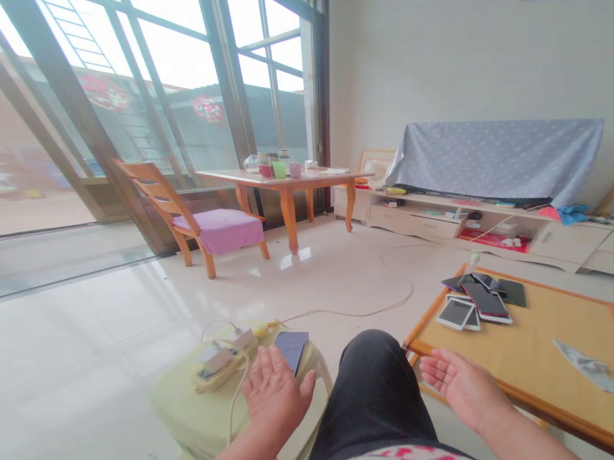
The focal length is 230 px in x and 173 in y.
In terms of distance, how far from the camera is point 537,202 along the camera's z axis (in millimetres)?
1662

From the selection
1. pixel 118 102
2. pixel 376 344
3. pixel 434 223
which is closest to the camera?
pixel 376 344

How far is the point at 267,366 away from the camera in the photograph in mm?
432

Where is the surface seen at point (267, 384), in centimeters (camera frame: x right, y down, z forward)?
(-6.7, 36.2, 39.7)

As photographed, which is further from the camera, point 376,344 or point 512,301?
point 512,301

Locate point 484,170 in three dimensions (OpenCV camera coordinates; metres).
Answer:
(1.481, -0.678, 1.705)

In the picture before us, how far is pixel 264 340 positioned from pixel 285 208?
4.193 ft

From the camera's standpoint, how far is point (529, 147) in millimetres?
1423

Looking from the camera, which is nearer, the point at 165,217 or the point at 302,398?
the point at 302,398

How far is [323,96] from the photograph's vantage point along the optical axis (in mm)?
2454

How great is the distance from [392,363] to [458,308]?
0.892 feet

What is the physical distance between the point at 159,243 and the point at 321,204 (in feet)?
5.80

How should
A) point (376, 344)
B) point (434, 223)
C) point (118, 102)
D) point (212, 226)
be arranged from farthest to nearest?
1. point (118, 102)
2. point (434, 223)
3. point (212, 226)
4. point (376, 344)

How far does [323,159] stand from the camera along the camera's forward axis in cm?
280.0

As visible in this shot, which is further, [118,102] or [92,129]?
[118,102]

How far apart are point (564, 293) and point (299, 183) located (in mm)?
1530

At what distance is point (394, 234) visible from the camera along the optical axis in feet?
7.34

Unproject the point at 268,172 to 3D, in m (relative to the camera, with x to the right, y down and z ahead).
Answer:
(-0.227, -0.486, 1.613)

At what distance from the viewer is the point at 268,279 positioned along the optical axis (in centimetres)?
167.3

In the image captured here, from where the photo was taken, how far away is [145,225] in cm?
210.5

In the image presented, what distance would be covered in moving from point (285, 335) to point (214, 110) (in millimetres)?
3729

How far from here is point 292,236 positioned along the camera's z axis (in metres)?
1.90

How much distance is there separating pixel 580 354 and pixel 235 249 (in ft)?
5.74
